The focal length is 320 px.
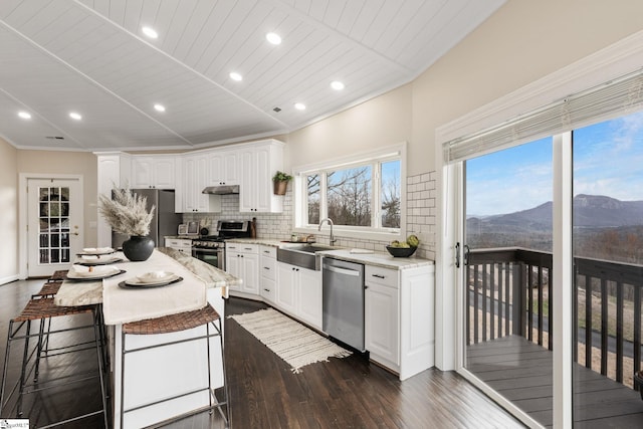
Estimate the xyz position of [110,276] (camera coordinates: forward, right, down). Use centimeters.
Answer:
(214, -143, 42)

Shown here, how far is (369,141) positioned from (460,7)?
1631 millimetres

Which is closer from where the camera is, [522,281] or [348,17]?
[522,281]

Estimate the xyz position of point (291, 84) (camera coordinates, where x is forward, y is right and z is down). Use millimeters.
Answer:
(3766, -352, -1540)

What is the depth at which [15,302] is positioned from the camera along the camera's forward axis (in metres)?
4.79

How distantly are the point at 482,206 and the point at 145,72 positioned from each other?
4.19 metres

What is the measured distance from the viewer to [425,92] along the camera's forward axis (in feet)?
9.70

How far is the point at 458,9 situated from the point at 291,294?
325 cm

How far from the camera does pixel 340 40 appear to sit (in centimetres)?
285

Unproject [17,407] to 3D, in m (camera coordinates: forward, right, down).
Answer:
(2.10, -2.02, 1.28)

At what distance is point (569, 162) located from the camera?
1759 mm

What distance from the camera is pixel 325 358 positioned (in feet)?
9.58

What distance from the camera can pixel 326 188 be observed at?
461 cm

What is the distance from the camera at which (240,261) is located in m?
4.89

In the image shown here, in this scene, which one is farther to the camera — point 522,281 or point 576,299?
point 522,281

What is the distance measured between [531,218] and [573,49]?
96cm

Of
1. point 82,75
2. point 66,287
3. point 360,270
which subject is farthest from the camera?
point 82,75

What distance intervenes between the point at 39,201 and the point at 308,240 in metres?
6.02

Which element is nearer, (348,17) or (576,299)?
(576,299)

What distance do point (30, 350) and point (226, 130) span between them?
12.5ft

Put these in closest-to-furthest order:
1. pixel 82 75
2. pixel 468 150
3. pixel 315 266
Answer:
pixel 468 150
pixel 315 266
pixel 82 75

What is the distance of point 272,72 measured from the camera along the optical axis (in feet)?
11.8

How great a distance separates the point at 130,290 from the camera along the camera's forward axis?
70.9 inches
